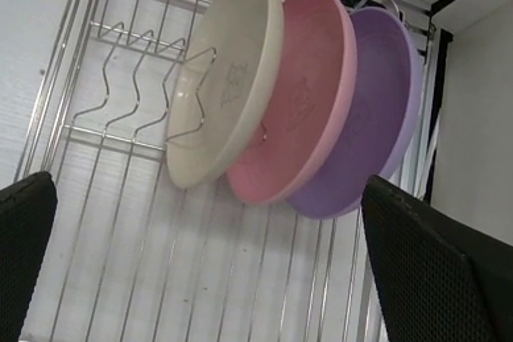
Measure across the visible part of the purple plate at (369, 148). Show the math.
True size ≈ 16.8 cm
Edge pixels: (333, 217), (400, 22)
Apparent size = sqrt((400 - 333)^2 + (217 - 22)^2) = 206 px
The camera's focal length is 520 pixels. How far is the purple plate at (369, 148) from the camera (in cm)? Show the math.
Depth = focal length * true size / apparent size = 520 * 16.8 / 206 = 42.4 cm
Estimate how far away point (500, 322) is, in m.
0.073
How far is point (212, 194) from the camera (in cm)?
53.7
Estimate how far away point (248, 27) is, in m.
0.446
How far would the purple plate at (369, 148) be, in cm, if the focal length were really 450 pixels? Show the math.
Depth = focal length * true size / apparent size = 450 * 16.8 / 206 = 36.7 cm
